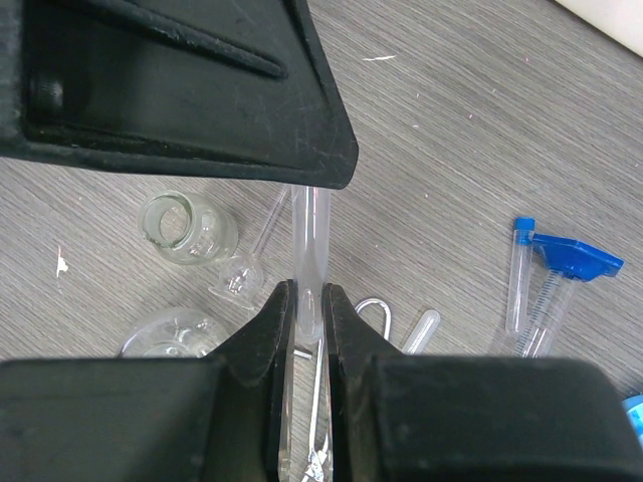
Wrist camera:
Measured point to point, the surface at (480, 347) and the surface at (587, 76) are 0.220 metres apart.
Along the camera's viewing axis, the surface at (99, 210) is 0.304 metres out.
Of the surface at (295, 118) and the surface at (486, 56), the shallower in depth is the surface at (295, 118).
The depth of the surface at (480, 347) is 0.281 metres.
